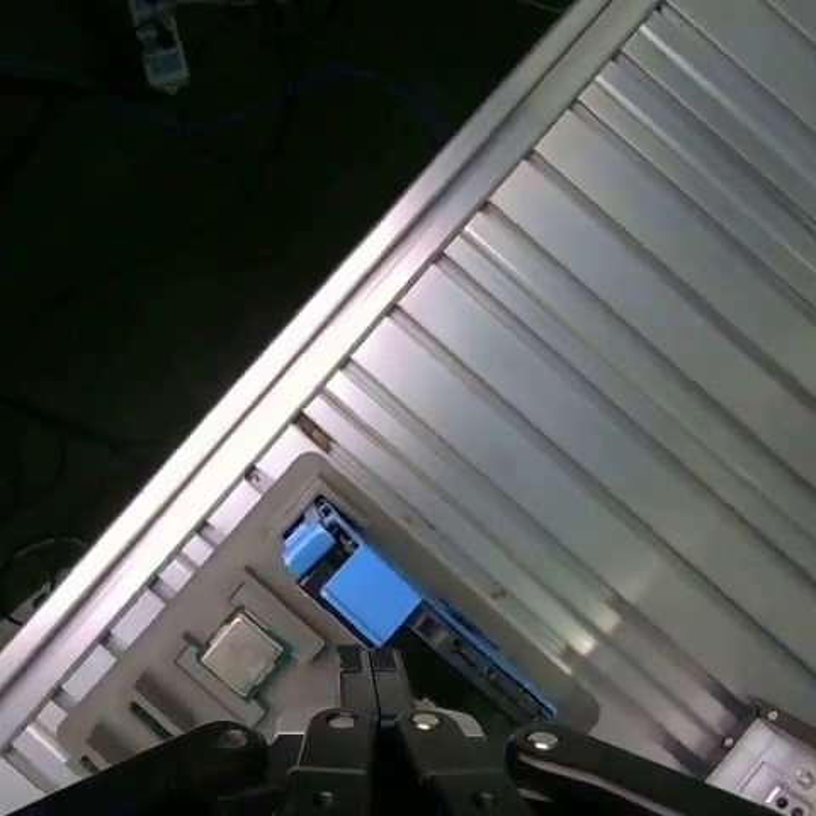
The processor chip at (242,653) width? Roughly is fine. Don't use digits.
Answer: Four centimetres
